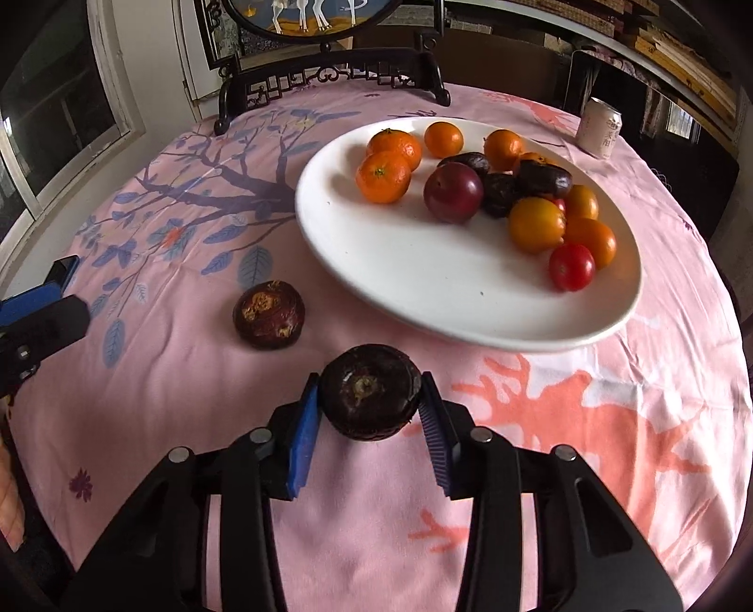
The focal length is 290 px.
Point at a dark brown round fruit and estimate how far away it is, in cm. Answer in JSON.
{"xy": [371, 397], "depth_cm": 10.2}
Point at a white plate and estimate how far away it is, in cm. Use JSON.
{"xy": [423, 282], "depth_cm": 16.1}
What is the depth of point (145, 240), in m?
0.216
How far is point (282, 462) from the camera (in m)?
0.071
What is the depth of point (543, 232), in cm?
15.1
